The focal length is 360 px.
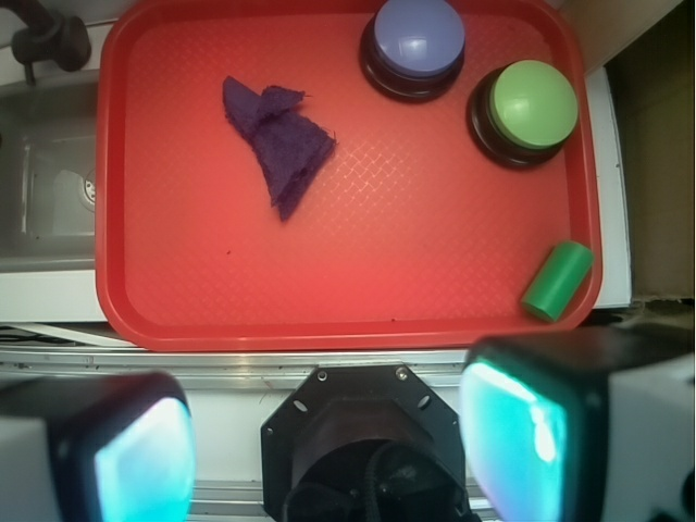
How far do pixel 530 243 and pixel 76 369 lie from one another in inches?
15.38

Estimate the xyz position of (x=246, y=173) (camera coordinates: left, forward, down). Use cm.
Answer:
(6.9, 29.3, -7.6)

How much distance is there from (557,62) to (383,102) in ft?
0.554

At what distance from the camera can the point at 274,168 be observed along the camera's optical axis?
0.280 metres

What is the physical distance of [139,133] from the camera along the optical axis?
0.291 metres

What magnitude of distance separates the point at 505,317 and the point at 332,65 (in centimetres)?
25.8

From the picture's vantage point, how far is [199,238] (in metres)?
0.288

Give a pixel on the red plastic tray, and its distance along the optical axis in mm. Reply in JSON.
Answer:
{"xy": [358, 305], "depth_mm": 290}

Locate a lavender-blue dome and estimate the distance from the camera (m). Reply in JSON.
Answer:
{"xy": [413, 38], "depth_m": 0.271}

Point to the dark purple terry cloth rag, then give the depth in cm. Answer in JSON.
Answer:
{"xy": [277, 141], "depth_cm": 28.0}

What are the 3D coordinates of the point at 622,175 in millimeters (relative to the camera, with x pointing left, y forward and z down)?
(-275, 317, -86)

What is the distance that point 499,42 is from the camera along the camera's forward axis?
0.309 metres

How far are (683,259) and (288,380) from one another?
1.136 ft

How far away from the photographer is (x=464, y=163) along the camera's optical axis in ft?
0.987

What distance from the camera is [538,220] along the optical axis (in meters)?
0.301

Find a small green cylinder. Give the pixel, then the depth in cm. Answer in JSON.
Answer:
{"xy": [556, 281], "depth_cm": 27.5}

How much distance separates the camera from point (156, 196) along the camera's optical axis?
11.37 inches

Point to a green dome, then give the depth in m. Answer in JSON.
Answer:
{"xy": [531, 106], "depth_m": 0.270}

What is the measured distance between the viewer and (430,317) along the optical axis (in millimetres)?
292
